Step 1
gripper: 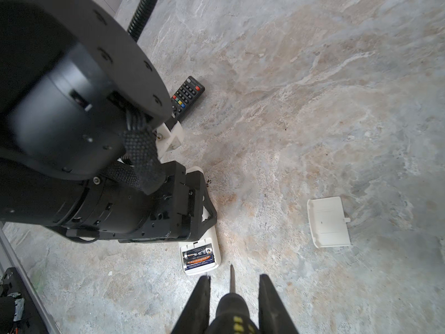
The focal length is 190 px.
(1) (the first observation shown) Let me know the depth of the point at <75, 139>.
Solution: 3.5 inches.
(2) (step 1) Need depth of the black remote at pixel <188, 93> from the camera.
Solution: 12.9 inches.
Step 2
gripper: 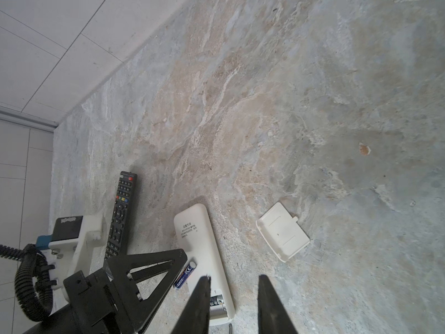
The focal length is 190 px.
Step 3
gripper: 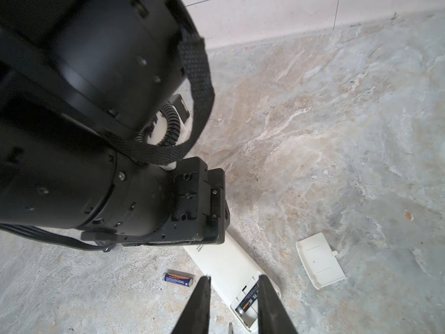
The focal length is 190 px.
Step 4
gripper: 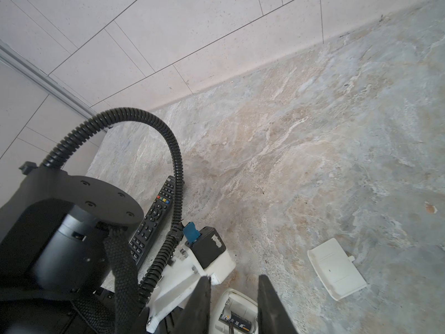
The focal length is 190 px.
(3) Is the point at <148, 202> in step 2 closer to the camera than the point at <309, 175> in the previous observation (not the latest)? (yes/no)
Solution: No.
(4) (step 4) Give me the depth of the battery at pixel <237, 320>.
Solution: 7.5 inches.
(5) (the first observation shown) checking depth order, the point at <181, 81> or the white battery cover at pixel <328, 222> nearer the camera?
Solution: The white battery cover at pixel <328, 222>.
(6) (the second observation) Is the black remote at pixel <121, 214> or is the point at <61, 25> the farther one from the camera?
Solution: The point at <61, 25>.
